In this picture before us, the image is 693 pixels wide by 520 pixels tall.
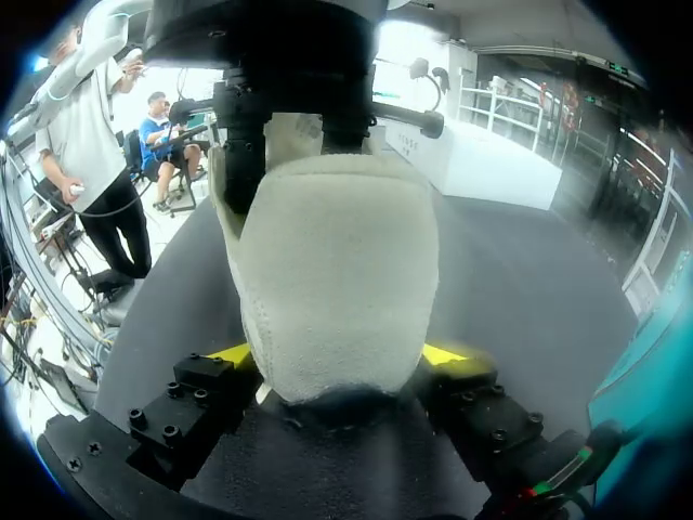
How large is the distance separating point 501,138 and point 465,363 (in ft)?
2.095

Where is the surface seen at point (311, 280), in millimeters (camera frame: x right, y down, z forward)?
(-8, 5, 62)

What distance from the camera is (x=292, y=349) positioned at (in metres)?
0.067

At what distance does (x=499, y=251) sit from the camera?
8.28 inches

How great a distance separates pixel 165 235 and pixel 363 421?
212.9 centimetres

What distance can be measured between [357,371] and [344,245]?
1.69 inches

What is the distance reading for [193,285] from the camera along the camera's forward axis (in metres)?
0.170

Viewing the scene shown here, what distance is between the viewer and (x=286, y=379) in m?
0.072

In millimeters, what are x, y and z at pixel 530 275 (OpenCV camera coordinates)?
(205, 15, 182)

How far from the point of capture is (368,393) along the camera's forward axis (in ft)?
0.256

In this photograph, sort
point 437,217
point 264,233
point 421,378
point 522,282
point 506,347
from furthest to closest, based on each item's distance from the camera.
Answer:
point 437,217
point 522,282
point 506,347
point 421,378
point 264,233

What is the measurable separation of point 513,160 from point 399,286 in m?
0.371

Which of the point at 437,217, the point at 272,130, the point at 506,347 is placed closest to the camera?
the point at 272,130

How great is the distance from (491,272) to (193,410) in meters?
0.239

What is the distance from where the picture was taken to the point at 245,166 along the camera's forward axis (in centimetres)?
10.9

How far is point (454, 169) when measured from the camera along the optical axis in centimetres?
28.2

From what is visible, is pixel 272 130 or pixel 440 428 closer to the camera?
pixel 440 428

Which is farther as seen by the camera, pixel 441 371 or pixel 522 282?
pixel 522 282

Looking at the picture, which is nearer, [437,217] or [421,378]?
[421,378]

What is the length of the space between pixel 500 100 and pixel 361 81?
4.363 m

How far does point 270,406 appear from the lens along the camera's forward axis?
104 millimetres

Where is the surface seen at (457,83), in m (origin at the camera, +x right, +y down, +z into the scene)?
(2.364, -3.551, 3.081)

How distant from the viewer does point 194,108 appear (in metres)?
0.086
